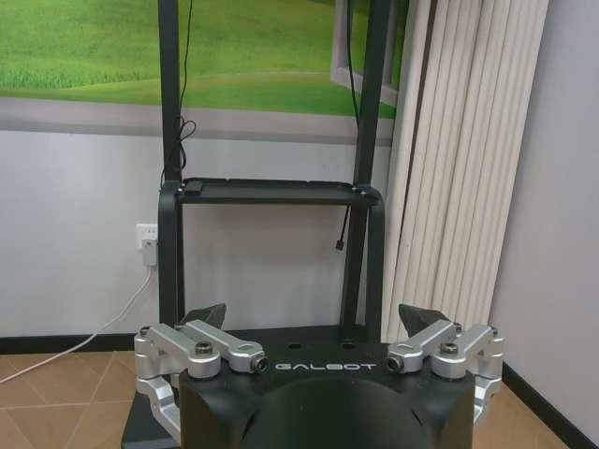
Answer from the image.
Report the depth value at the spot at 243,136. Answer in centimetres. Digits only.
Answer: 105.7
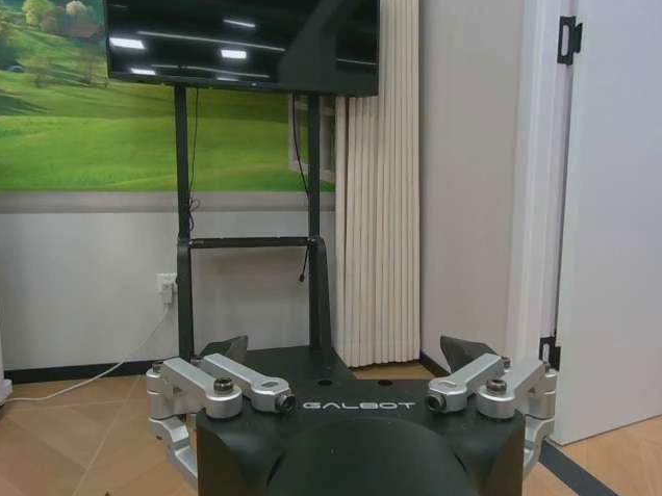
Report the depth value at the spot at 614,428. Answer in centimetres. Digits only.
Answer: 135.5
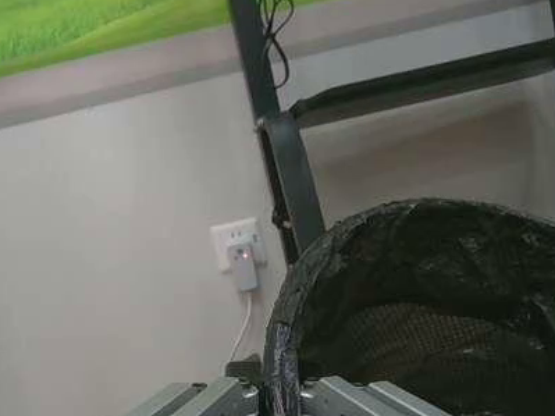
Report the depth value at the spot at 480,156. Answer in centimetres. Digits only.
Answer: 102.1
